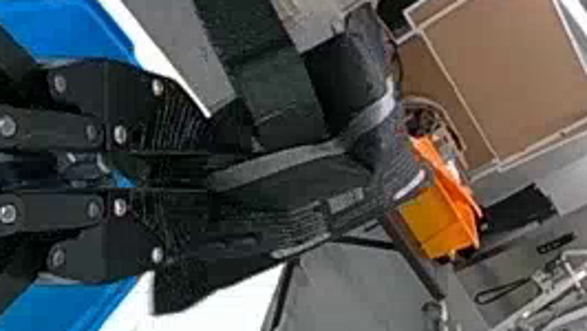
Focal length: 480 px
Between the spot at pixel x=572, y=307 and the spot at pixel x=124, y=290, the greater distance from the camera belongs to the spot at pixel x=572, y=307.
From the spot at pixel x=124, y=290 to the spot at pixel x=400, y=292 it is 9.8 feet.
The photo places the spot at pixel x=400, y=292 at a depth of 10.3 feet.
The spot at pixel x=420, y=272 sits 4.5 feet from the camera.
